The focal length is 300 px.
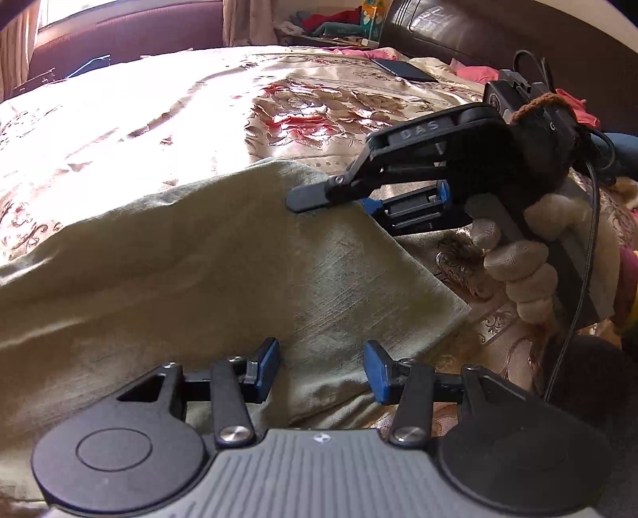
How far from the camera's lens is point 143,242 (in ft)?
0.438

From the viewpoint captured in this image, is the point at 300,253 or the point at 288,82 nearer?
the point at 300,253

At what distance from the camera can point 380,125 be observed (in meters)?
0.381

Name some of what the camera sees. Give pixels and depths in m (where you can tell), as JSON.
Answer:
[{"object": "dark headboard", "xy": [478, 28]}, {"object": "floral bedspread", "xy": [159, 111], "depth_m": 0.343}]

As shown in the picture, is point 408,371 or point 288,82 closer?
point 408,371

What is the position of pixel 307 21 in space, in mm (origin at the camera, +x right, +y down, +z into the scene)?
(-85, -1715, 1457)

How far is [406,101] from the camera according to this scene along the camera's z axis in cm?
48.4

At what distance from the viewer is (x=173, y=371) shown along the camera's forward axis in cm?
8.4

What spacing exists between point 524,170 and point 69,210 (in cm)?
33.1

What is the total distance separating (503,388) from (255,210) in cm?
14.3

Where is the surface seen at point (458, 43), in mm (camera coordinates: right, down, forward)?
(622, -1040, 914)

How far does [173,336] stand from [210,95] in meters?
0.431

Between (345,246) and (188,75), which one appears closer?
(345,246)

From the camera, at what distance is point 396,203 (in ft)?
0.700

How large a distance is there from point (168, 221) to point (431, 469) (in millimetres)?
152

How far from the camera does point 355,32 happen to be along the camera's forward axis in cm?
134.3

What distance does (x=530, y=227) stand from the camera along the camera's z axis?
5.36 inches

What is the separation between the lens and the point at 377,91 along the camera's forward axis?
20.74 inches
